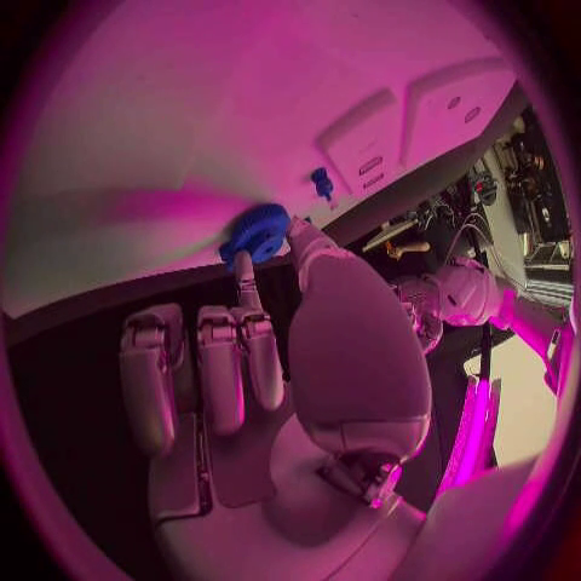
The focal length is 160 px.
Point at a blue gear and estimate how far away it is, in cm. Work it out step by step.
Position in the image: (260, 230)
Endpoints: (227, 266), (284, 209)
Size in pixels = √((284 − 227)² + (266 − 209)²) = 81 px
Actual size ≈ 7.5 cm
Depth = focal length × actual size / size in pixels = 160 × 7.5 / 81 = 14.8 cm
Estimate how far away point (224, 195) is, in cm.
9.7
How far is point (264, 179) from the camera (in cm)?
10.2
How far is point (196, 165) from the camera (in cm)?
6.4
